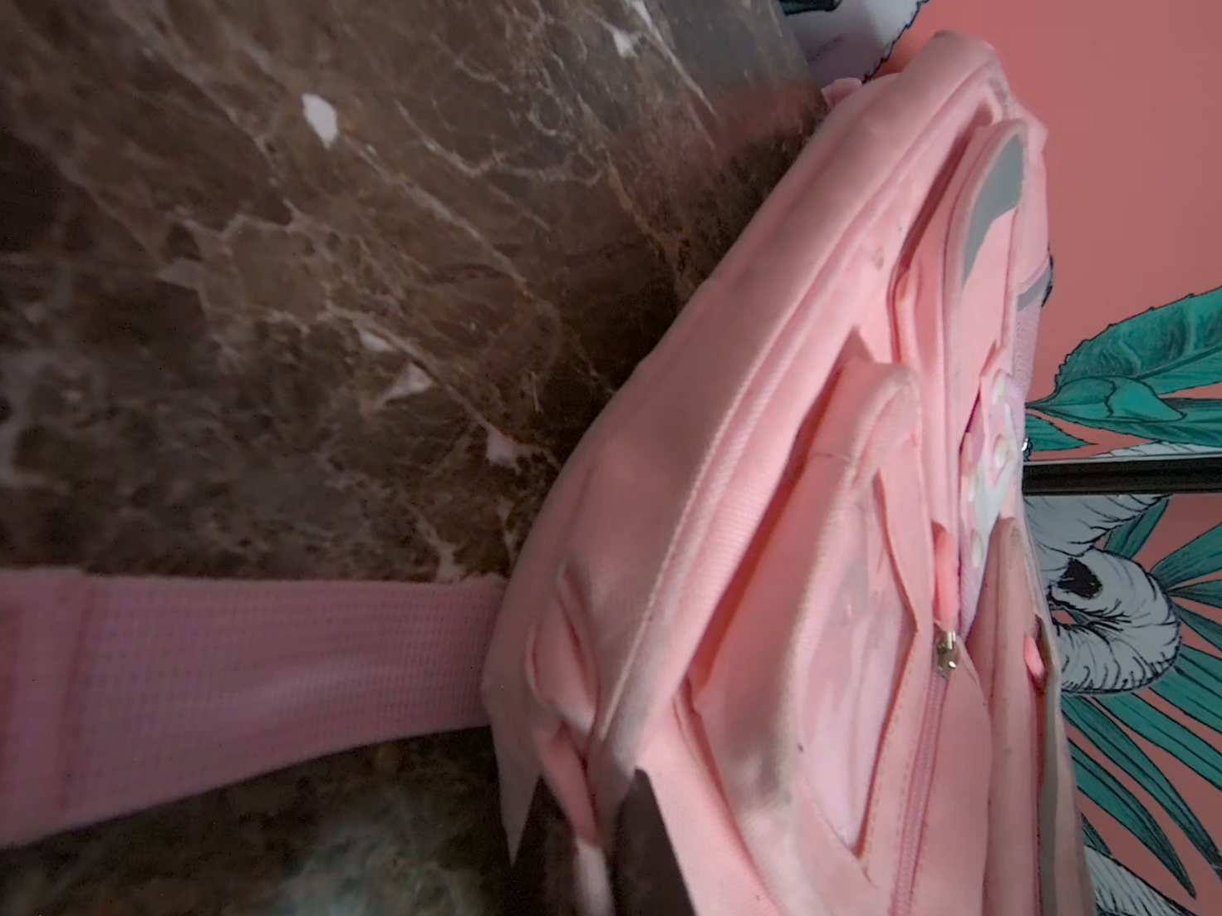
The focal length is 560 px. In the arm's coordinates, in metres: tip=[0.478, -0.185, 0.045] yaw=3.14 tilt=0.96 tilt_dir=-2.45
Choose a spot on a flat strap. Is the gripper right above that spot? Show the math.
Flat strap: at (159, 682)
Spot straight below the gripper: (490, 762)
Offset right in the image ~ -0.054 m
Offset up in the image ~ 0.025 m
Image right, in the arm's axes = (cos(yaw), sin(yaw)) = (cos(3.14), sin(3.14)) = (-1.000, 0.002)
Image up, in the arm's axes = (-sin(yaw), cos(yaw)) = (-0.002, -1.000)
Move = offset right * image right + offset up * image up = -0.054 * (-1.000, 0.002) + 0.025 * (-0.002, -1.000) = (0.054, -0.025) m
Goal = tip + move = (0.478, -0.185) + (0.054, -0.025) = (0.532, -0.210) m
Distance to move = sqrt(0.054**2 + (-0.025)**2) = 0.060 m
Lined up (within 0.02 m)? 0.060 >= 0.02, so no
